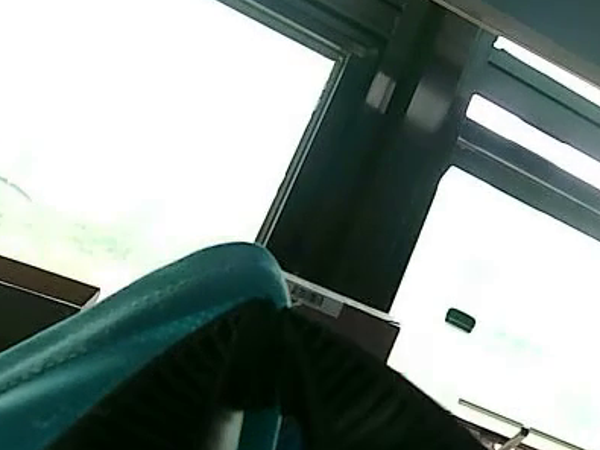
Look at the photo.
Prompt: i need the depth for the point at (521, 330)
Response: roughly 105.8 centimetres

Prompt: the point at (216, 190) or the point at (204, 394) nearer to camera
Response: the point at (204, 394)

Prompt: Could you estimate how far the point at (46, 105) is from the camera?
Response: roughly 87.0 centimetres

Prompt: Which is closer to where the photo was taken from, the point at (576, 374) or the point at (138, 2)?
Response: the point at (138, 2)

Prompt: What's the range from the camera to the point at (140, 187)?
Response: roughly 89.8 centimetres

Prompt: How far does the point at (521, 330) sit from the point at (216, 190)?
Response: roughly 52.2 centimetres

